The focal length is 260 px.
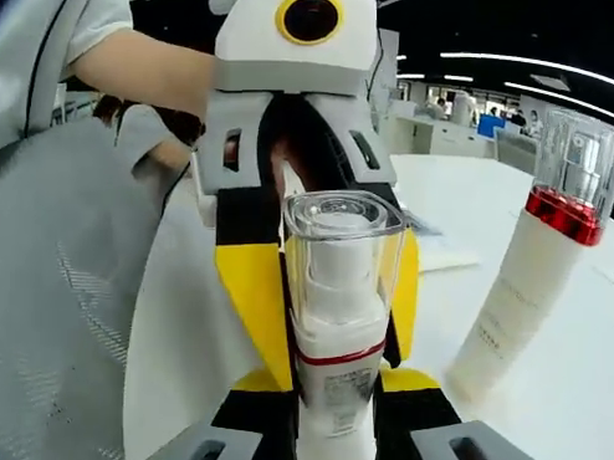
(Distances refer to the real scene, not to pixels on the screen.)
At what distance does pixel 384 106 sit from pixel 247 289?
4294 mm

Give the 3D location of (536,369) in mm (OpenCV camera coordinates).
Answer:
(170, 103, 119)

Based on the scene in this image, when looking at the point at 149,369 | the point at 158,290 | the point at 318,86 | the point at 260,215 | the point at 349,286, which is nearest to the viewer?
the point at 349,286

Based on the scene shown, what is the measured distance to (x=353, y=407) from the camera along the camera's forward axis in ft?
0.269

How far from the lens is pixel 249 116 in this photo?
0.363 feet

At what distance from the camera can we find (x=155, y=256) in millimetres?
278

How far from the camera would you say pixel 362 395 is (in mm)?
80

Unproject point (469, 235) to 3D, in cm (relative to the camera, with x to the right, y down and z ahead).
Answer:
(21.6, 0.4, 30.6)

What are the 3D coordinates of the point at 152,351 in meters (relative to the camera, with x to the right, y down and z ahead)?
(-0.121, 0.088, 0.160)

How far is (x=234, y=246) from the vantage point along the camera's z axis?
87 mm

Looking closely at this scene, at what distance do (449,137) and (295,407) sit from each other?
10.147 ft

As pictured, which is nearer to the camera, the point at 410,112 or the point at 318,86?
the point at 318,86

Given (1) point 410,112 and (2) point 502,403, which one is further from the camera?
(1) point 410,112

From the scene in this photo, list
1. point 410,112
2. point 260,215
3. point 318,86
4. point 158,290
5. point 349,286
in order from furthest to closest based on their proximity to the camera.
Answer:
point 410,112
point 158,290
point 318,86
point 260,215
point 349,286

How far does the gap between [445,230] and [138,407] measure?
378 mm

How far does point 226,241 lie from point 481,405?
17.2cm

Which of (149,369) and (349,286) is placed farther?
(149,369)

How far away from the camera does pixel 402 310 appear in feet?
0.275

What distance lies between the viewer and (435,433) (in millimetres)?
48

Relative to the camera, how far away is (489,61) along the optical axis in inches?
148.21

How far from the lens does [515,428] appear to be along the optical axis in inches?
3.41

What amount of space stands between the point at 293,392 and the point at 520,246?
0.110 metres

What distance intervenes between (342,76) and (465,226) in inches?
12.07
